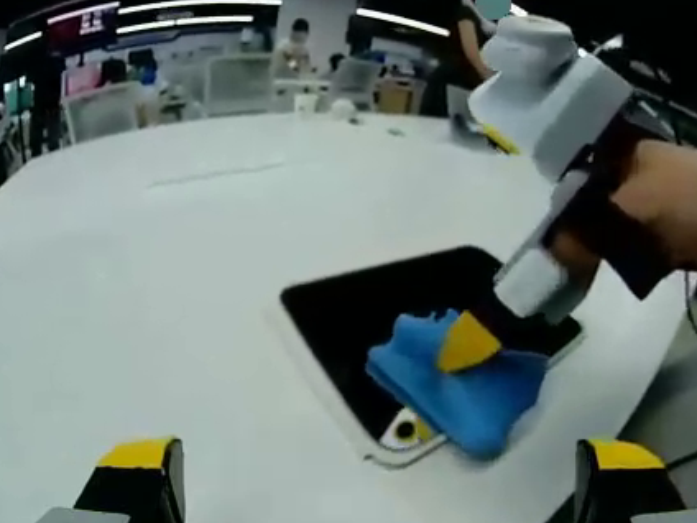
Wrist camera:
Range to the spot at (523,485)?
The distance between the lens and the spot at (523,485) is 0.150 metres.

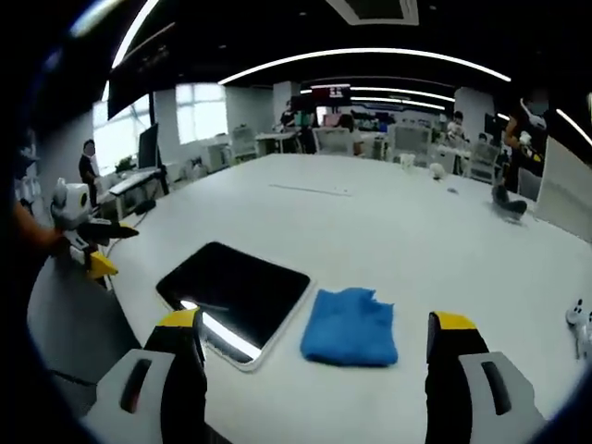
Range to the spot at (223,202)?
The distance between the lens and the spot at (223,202) is 0.561 metres.

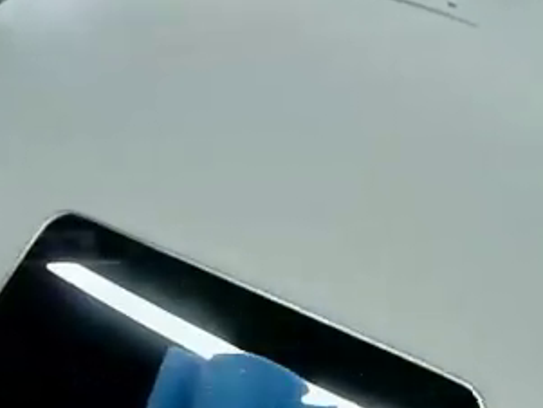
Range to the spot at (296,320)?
The distance between the lens and the spot at (296,320) is 0.145 metres.

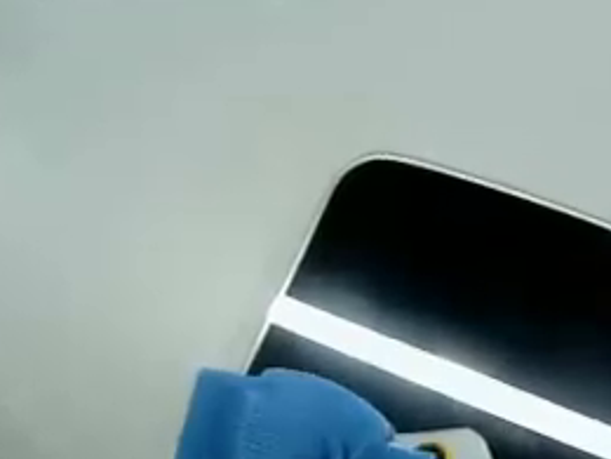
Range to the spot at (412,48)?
The distance between the lens and the spot at (412,48) is 0.196 metres.

